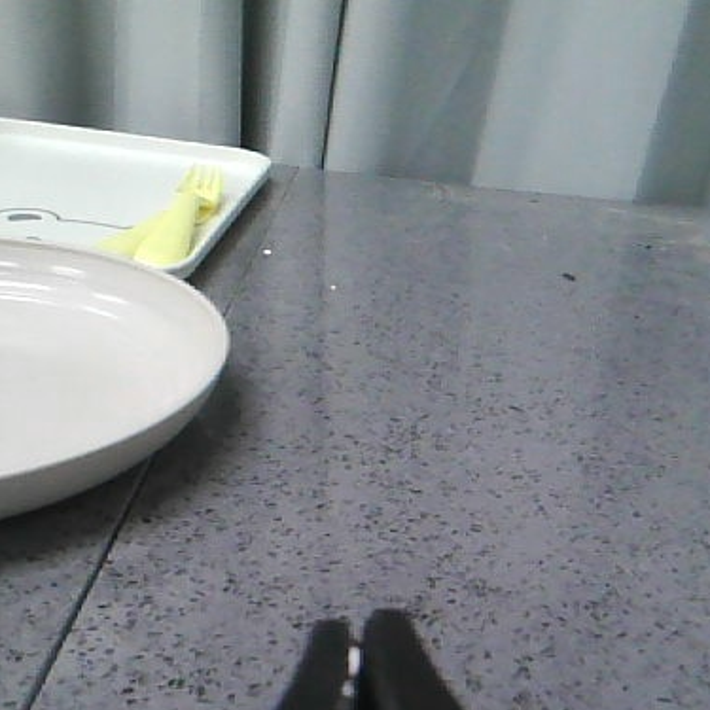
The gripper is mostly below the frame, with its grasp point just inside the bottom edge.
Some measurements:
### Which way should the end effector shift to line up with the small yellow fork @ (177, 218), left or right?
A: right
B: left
B

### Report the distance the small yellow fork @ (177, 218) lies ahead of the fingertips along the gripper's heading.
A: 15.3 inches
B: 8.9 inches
A

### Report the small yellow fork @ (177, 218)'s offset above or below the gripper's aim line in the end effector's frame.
0.2 inches up.

